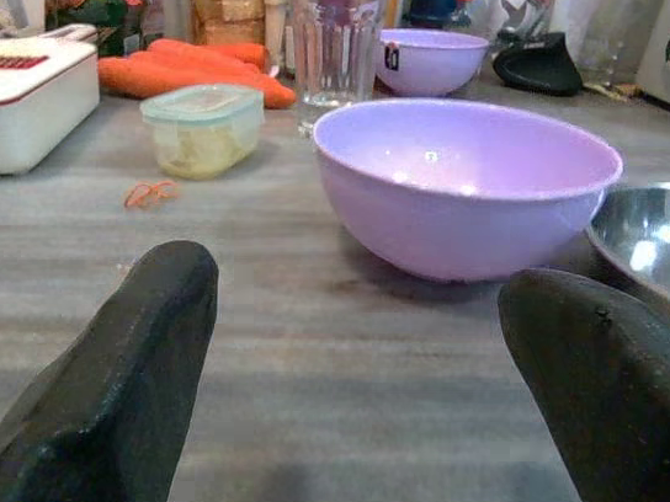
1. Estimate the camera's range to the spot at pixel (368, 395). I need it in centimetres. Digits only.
18
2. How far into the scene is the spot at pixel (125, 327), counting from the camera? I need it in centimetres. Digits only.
7
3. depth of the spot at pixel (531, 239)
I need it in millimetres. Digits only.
198
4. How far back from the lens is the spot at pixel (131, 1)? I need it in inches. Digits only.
23
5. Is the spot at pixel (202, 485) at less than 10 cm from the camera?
no
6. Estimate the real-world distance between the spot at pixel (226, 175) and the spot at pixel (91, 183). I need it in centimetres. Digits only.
9
